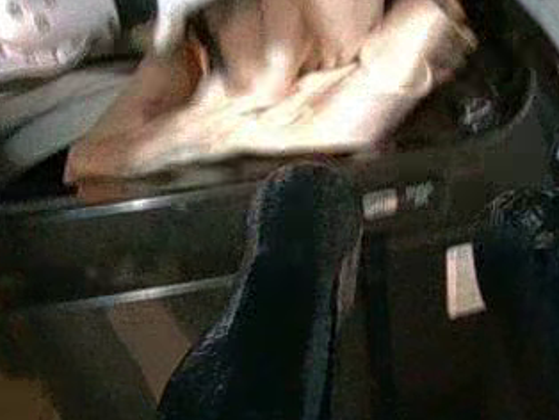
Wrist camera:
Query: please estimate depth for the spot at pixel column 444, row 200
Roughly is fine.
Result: Around 34 cm
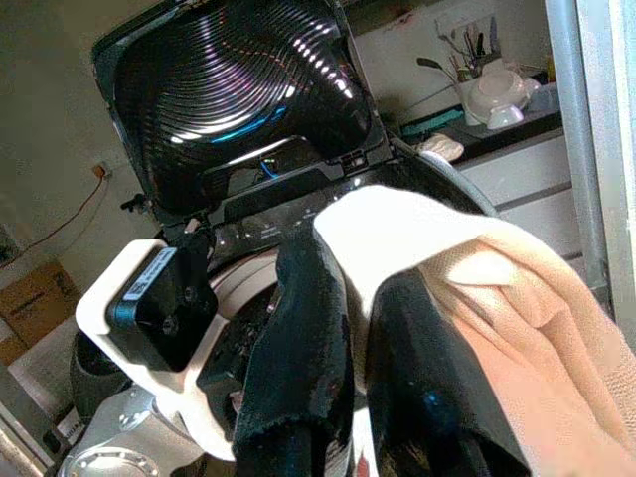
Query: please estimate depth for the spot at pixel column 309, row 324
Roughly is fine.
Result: Around 6 cm
